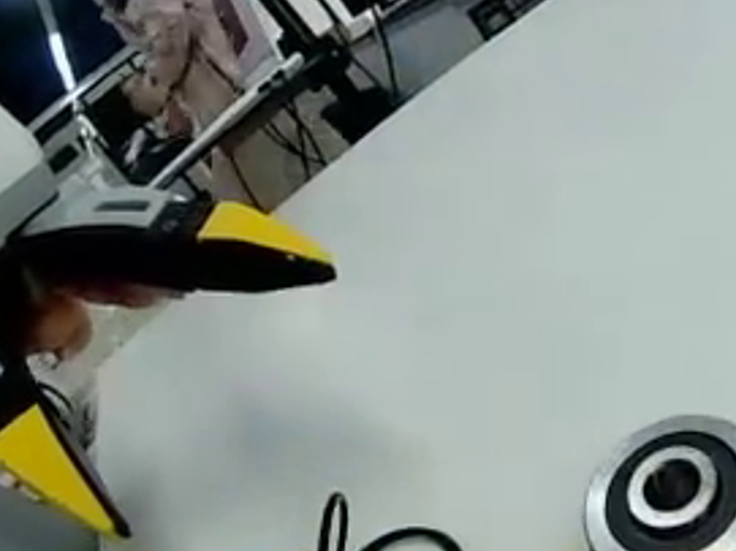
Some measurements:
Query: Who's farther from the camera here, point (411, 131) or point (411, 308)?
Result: point (411, 131)
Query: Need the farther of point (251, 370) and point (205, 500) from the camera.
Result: point (251, 370)
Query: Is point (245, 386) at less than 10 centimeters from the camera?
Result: no
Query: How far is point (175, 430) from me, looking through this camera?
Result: 31.5 centimeters
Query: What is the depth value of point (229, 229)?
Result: 19.0 centimeters
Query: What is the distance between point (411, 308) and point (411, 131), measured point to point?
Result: 32.1 centimeters
